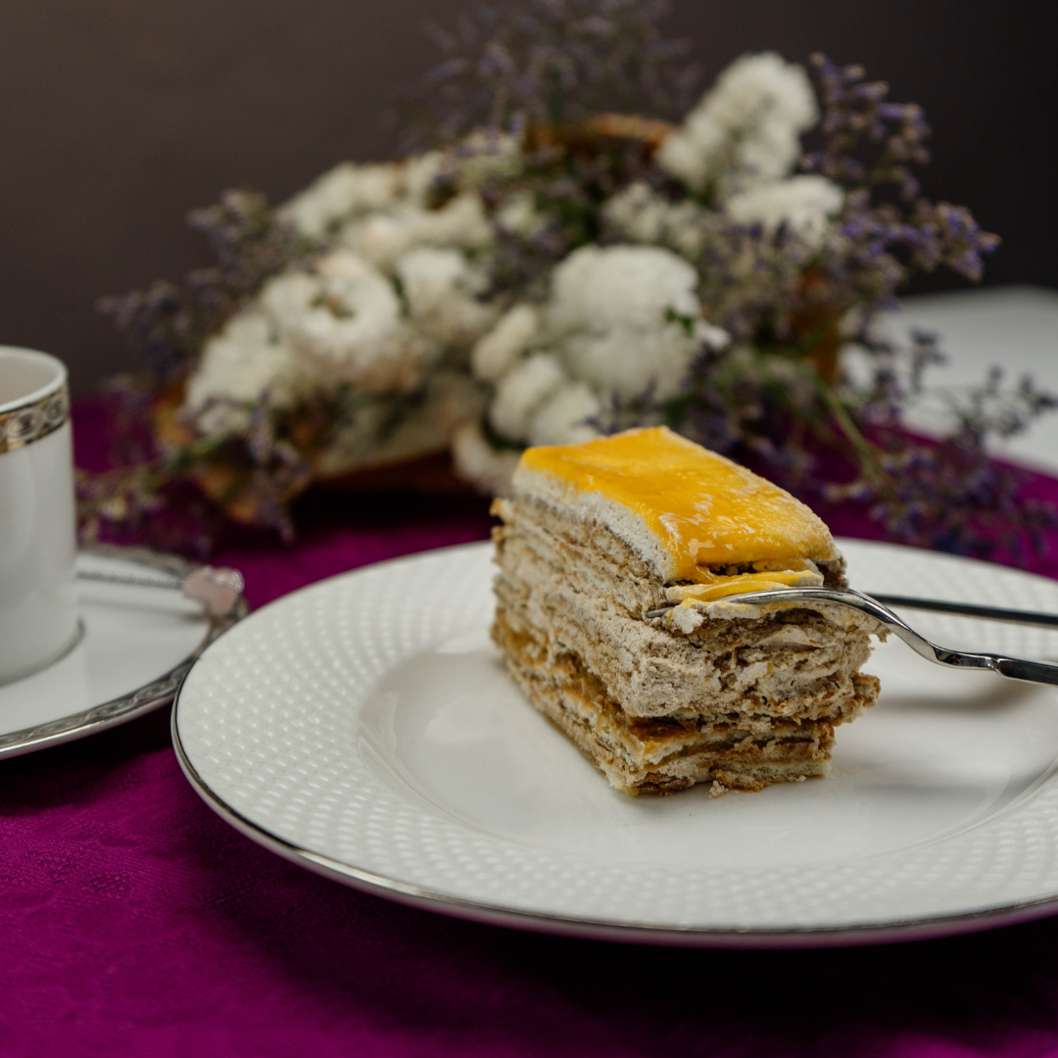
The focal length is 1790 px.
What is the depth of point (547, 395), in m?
0.486
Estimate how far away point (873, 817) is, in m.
0.339
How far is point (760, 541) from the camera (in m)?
0.340
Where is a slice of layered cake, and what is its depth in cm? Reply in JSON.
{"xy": [698, 640], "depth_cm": 34.1}
